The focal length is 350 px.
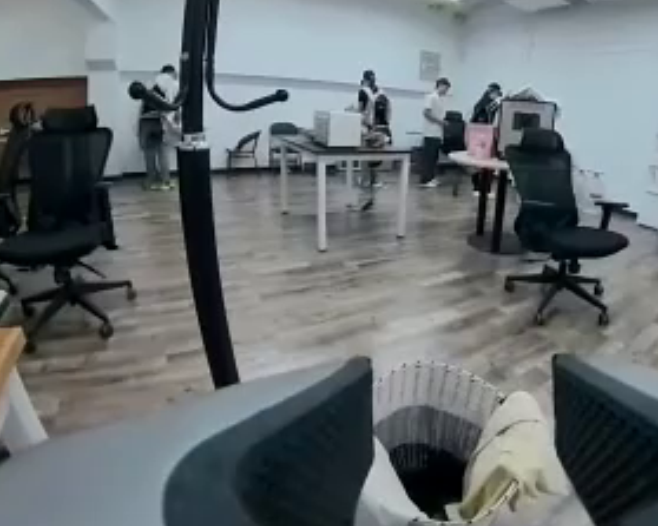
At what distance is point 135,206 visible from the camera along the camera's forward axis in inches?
151.44

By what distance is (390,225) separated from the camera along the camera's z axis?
325.4 cm

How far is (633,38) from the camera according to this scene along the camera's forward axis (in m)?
2.526

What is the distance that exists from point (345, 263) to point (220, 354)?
1.885 m

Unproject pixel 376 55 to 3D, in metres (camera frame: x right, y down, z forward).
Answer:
(0.584, -3.333, 5.155)

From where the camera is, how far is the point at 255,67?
4807mm

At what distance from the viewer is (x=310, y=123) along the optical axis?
5.418m

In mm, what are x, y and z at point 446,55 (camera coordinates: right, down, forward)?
(1920, -3737, 5431)

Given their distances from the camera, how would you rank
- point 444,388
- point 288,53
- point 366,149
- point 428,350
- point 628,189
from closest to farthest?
1. point 444,388
2. point 428,350
3. point 366,149
4. point 628,189
5. point 288,53

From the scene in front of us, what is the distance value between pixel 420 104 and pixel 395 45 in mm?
1149

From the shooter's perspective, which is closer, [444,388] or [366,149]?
[444,388]

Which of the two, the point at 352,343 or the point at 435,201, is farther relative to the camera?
the point at 435,201

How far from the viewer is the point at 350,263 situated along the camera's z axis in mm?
2508

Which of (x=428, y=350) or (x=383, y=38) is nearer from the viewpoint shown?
(x=428, y=350)

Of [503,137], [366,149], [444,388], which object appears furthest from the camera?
[366,149]

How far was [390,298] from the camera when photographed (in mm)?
2042

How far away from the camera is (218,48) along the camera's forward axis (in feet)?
14.954

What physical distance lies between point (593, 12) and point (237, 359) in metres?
5.253

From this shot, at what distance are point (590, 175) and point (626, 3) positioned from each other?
2.314 m

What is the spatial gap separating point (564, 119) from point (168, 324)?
15.662ft

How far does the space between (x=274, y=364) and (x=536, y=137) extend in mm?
1960

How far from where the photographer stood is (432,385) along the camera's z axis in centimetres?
92.2

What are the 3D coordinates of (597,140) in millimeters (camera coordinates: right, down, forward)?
(3217, -1455, 3291)
